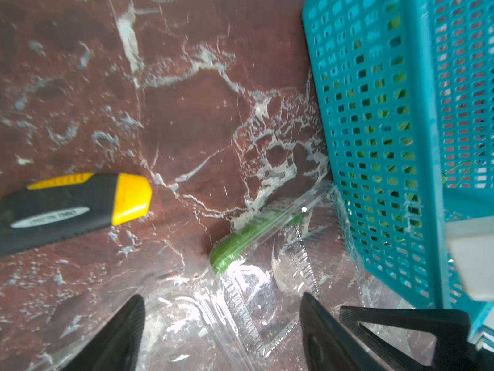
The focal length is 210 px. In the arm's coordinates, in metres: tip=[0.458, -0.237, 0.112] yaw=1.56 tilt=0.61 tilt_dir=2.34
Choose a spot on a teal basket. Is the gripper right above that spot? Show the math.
Teal basket: at (414, 63)
Going straight down, the gripper lands at: (174, 243)
Gap right in the image: about 0.127 m
Gap up in the image: about 0.119 m
Image right, in the arm's axes = (cos(yaw), sin(yaw)) = (cos(1.56), sin(1.56)) = (0.011, 1.000)
Image up, in the arm's axes = (-sin(yaw), cos(yaw)) = (-1.000, 0.011)
Move = gap right * image right + gap up * image up = 0.127 * (0.011, 1.000) + 0.119 * (-1.000, 0.011) = (-0.118, 0.128) m
New position = tip + move = (0.458, -0.237) + (-0.118, 0.128) = (0.340, -0.109) m
Length of the move = sqrt((-0.118)^2 + 0.128^2) = 0.174 m
Lined up (within 0.02 m)? 0.174 >= 0.02, so no
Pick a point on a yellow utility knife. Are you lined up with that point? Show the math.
Yellow utility knife: at (62, 207)
Going straight down, the gripper lands at: (174, 243)
Gap right in the image: about -0.071 m
Gap up in the image: about 0.036 m
Image right, in the arm's axes = (cos(yaw), sin(yaw)) = (cos(1.56), sin(1.56)) = (0.011, 1.000)
Image up, in the arm's axes = (-sin(yaw), cos(yaw)) = (-1.000, 0.011)
Move = gap right * image right + gap up * image up = -0.071 * (0.011, 1.000) + 0.036 * (-1.000, 0.011) = (-0.037, -0.071) m
New position = tip + move = (0.458, -0.237) + (-0.037, -0.071) = (0.421, -0.308) m
Length of the move = sqrt((-0.037)^2 + (-0.071)^2) = 0.080 m
Lined up (within 0.02 m)? 0.080 >= 0.02, so no
